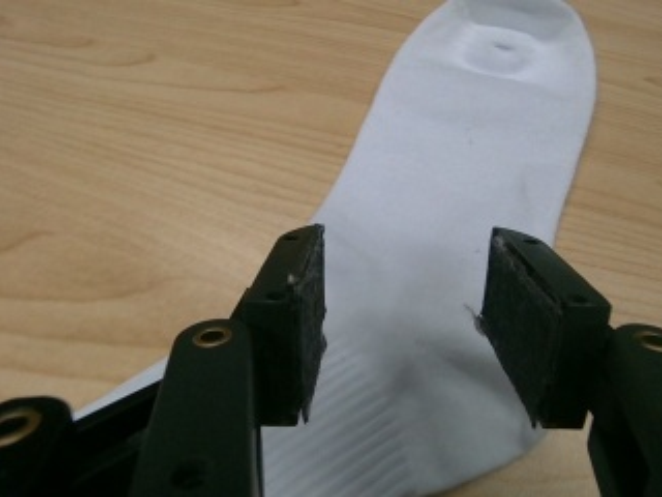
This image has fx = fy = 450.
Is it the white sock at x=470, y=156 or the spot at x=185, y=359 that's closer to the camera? The spot at x=185, y=359
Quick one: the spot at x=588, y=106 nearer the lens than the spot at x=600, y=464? Nope
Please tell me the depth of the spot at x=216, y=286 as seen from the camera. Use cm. 15.2cm
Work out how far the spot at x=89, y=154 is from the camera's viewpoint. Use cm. 18.5cm
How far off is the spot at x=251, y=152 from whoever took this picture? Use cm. 18.1cm
